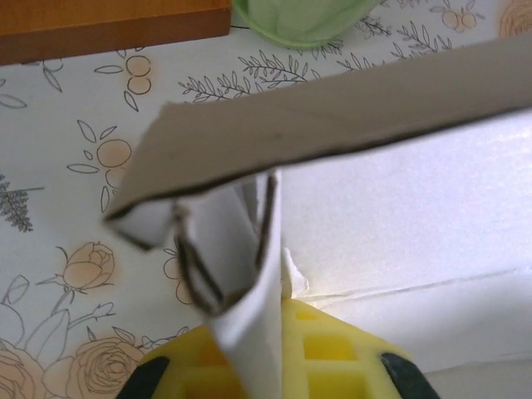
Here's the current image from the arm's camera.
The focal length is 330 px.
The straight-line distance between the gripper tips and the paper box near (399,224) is 0.066 meters.
